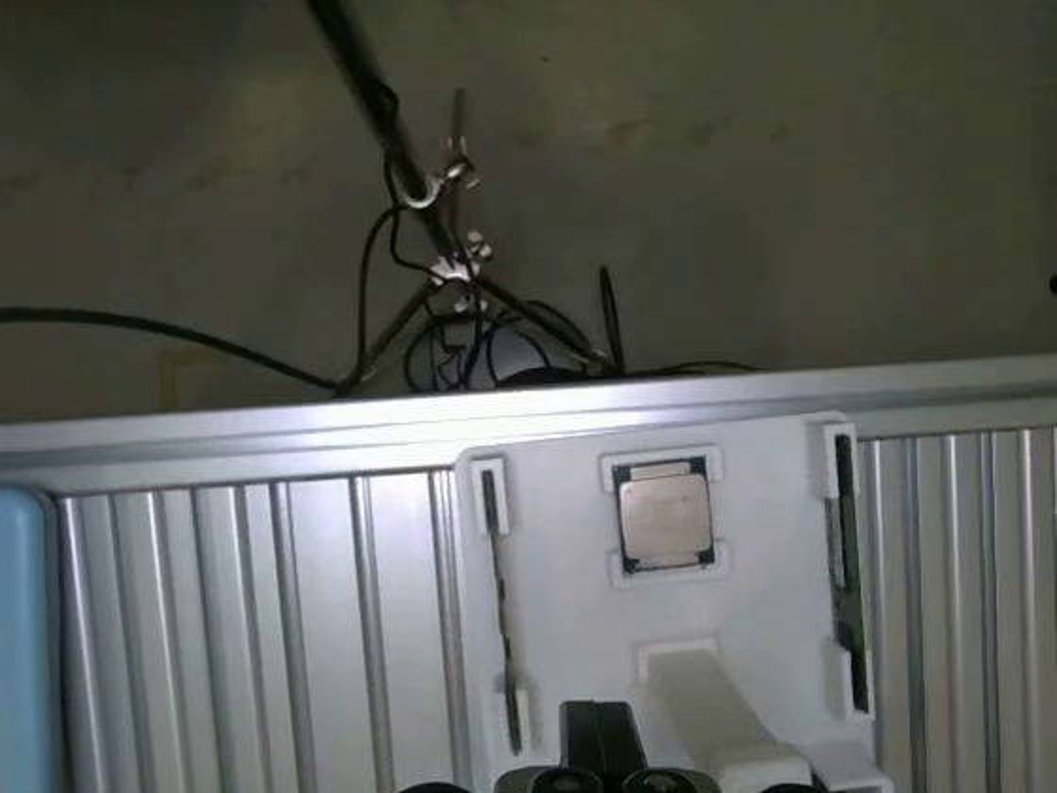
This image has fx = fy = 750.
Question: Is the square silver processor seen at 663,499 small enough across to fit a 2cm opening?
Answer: no

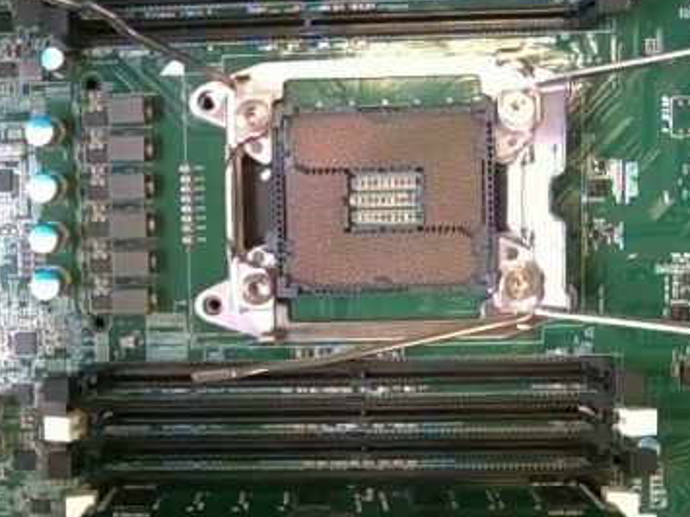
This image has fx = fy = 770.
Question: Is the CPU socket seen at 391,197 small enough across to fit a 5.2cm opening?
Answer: no

